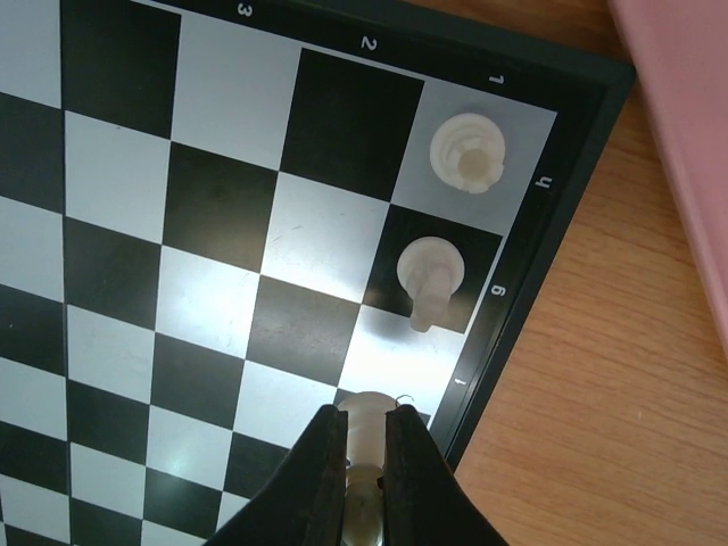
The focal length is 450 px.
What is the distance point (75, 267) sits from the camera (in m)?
0.142

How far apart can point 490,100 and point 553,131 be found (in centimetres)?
1.7

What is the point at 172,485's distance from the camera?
0.173m

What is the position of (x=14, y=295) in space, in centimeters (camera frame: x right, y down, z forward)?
(-11.9, 0.8, 14.9)

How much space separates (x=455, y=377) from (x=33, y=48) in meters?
0.150

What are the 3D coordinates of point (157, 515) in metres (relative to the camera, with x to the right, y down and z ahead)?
(-0.085, 0.100, 0.182)

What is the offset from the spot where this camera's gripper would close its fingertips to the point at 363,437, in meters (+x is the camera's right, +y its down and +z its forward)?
(-0.001, 0.001, -0.001)

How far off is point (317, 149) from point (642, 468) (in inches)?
6.25

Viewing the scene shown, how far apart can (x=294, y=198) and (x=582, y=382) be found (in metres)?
0.113

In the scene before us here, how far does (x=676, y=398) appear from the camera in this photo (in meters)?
0.148

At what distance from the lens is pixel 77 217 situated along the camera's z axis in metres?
0.135

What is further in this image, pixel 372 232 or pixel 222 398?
pixel 222 398

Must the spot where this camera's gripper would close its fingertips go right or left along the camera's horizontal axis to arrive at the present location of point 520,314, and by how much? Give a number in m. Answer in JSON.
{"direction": "right", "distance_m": 0.043}

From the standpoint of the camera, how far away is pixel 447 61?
10.6 centimetres

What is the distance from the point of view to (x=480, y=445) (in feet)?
0.545

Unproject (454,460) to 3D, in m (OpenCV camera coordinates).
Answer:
(0.030, 0.064, 0.150)

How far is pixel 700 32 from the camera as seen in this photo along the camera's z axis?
108 mm

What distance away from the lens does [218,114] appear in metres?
0.118

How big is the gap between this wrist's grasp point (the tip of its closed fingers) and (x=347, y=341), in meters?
0.045

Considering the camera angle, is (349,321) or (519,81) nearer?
(519,81)

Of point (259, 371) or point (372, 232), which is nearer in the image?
point (372, 232)

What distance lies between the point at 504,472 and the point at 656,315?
80mm

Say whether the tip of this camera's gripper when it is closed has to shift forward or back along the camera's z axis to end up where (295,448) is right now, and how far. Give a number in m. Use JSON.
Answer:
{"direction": "back", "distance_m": 0.024}

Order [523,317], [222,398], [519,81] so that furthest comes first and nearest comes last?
[222,398], [523,317], [519,81]

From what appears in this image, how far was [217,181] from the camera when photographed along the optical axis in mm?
125

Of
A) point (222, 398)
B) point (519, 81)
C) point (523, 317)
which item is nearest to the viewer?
point (519, 81)

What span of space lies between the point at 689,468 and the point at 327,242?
0.152m
